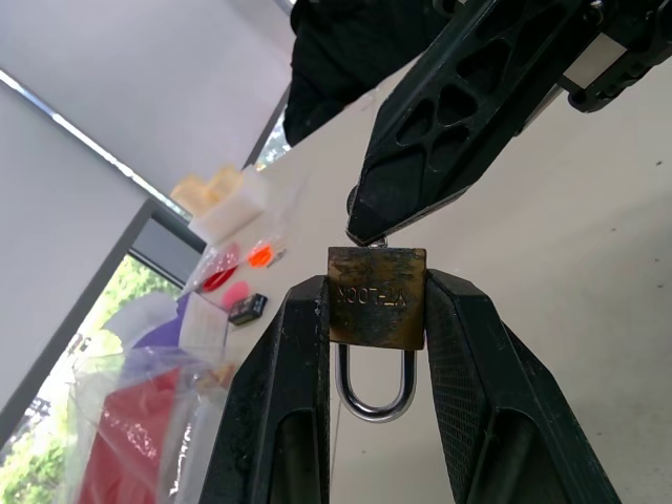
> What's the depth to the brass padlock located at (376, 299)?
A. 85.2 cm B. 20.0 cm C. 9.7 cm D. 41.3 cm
C.
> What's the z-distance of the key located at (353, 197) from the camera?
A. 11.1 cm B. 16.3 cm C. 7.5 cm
A.
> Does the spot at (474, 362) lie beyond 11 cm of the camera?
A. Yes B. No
B.
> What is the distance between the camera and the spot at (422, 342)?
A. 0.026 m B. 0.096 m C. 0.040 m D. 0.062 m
B.
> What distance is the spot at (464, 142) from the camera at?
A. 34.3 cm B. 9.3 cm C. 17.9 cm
B.
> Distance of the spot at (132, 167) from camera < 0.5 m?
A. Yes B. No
B.
